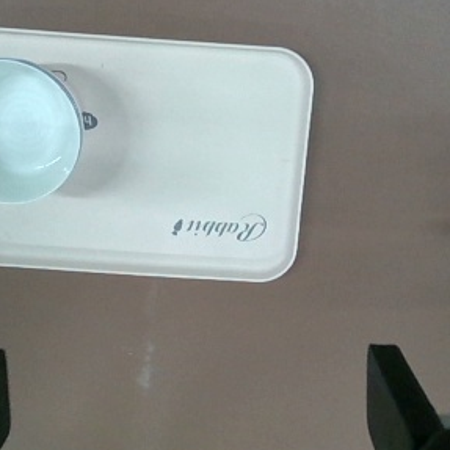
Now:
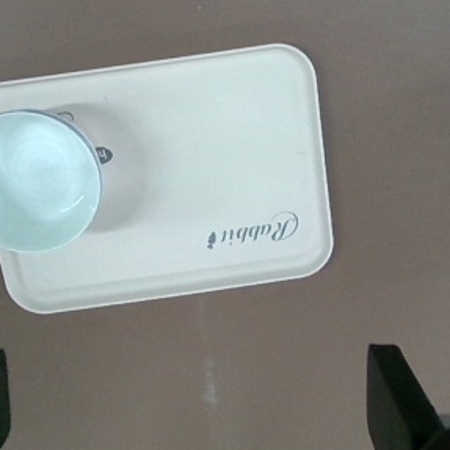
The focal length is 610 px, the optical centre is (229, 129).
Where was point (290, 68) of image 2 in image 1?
[290, 74]
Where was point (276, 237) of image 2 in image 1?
[241, 237]
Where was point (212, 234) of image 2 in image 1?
[179, 221]
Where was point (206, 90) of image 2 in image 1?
[203, 78]
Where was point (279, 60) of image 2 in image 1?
[281, 64]
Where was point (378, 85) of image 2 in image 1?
[372, 110]
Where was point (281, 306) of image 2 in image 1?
[232, 306]
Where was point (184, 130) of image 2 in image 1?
[173, 114]
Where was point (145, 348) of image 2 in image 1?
[89, 320]
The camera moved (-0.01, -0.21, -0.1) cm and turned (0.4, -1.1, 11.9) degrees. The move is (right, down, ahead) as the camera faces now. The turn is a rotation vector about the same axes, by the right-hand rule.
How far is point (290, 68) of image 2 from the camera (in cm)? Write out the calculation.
In image 1: (290, 74)
Lens distortion: small
Corrected for the turn = (290, 74) rotated by (-0.4, 1.1, -11.9) degrees = (289, 66)
Parallax in y = 66 - 68 = -2 px, too small to triangulate
Estimated depth ~ 53.3 cm
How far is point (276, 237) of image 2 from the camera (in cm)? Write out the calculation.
In image 1: (241, 237)
Lens distortion: small
Corrected for the turn = (241, 237) rotated by (-0.4, 1.1, -11.9) degrees = (275, 235)
Parallax in y = 235 - 237 = -2 px, too small to triangulate
Estimated depth ~ 56.7 cm
